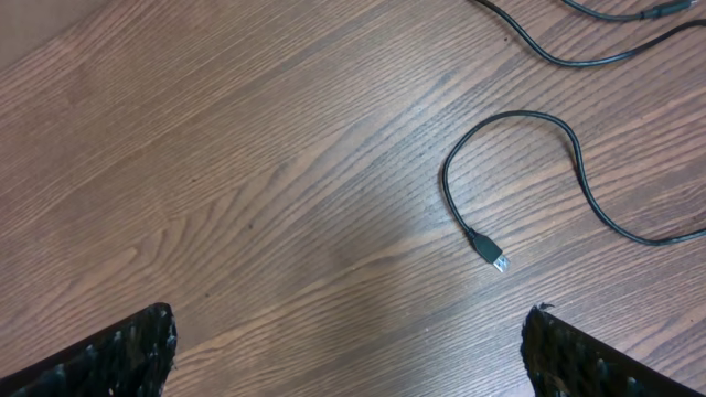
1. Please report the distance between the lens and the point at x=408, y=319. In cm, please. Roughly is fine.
34
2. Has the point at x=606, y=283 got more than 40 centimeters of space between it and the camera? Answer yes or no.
no
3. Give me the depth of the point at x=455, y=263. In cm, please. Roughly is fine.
33
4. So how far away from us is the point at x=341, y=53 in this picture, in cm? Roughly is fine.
35
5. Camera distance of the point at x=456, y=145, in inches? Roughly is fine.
13
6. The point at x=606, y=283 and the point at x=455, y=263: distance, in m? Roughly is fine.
0.13
